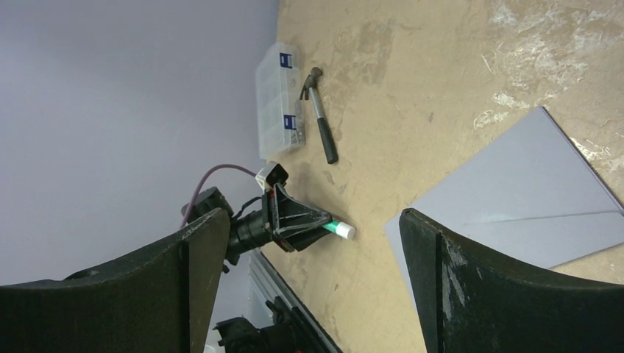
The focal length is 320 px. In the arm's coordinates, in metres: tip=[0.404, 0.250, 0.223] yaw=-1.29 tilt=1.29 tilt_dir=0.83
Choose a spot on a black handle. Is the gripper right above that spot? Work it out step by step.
Black handle: pixel (324, 126)
Spot straight below the gripper: (544, 232)
Offset right in the image ~ -0.299 m
Offset up in the image ~ 0.166 m
Image right, in the arm's axes = (cos(yaw), sin(yaw)) = (cos(-1.29), sin(-1.29)) = (0.277, -0.961)
Image up, in the arm's axes = (-sin(yaw), cos(yaw)) = (0.961, 0.277)
Move = offset right * image right + offset up * image up = -0.299 * (0.277, -0.961) + 0.166 * (0.961, 0.277) = (0.077, 0.333) m
Target = tip + move = (0.404, 0.250) + (0.077, 0.333) = (0.481, 0.583) m
Length of the move = sqrt(0.077**2 + 0.333**2) = 0.342 m
Lined up (within 0.02 m)? 0.342 >= 0.02, so no
